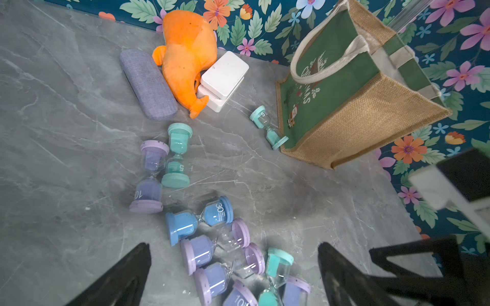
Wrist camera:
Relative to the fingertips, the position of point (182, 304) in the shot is lower.
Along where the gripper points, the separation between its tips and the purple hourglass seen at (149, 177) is 153 millimetres.
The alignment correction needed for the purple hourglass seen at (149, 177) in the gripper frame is 131 millimetres to the left and 59 millimetres down.
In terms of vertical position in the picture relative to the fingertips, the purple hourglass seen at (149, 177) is further up.
